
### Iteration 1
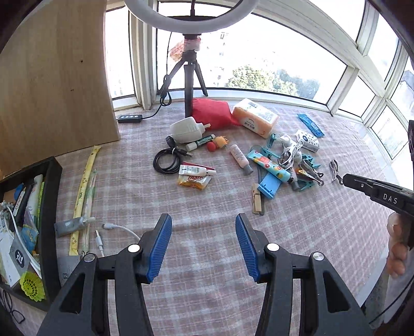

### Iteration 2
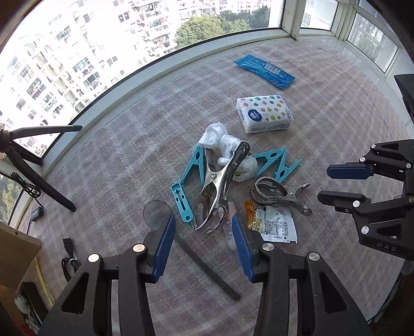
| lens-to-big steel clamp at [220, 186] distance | 6.4 inches |
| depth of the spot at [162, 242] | 3.2 inches |
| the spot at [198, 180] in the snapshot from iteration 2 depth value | 8.0 inches |
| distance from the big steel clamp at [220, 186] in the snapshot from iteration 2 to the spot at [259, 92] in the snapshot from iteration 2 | 7.8 inches |
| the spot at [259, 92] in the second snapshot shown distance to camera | 9.7 inches |
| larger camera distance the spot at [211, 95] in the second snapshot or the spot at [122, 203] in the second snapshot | the spot at [211, 95] in the second snapshot |
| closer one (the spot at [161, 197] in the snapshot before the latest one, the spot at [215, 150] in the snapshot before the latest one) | the spot at [161, 197] in the snapshot before the latest one |
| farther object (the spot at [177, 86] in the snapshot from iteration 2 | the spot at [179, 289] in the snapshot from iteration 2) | the spot at [177, 86] in the snapshot from iteration 2 |
